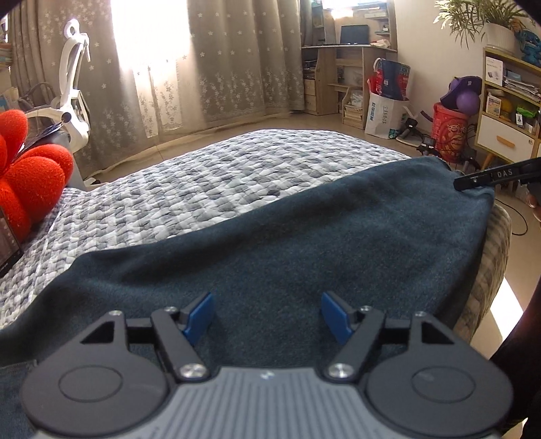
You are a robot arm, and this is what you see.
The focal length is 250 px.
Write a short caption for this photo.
Dark blanket spread across a bed
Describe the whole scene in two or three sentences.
A dark blue-grey blanket lies over a grey and white checked quilt on a bed, with a black gripper in the foreground and another dark arm reaching in from the right. Behind the bed are patterned curtains, wooden furniture, bags and a potted plant. A puffy red object and a white chair frame are on the left.
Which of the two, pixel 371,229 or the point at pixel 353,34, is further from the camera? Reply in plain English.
Between pixel 371,229 and the point at pixel 353,34, the object deeper in the scene is the point at pixel 353,34.
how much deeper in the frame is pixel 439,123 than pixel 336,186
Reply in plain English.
The depth of pixel 439,123 exceeds that of pixel 336,186 by 92.6 cm.
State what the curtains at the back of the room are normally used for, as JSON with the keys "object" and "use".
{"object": "curtains", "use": "covering a window to block light and give privacy"}
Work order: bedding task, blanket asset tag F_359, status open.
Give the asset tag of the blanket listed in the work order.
F_359
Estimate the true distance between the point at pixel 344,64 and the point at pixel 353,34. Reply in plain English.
The 3D distance between the point at pixel 344,64 and the point at pixel 353,34 comes to 33.5 cm.
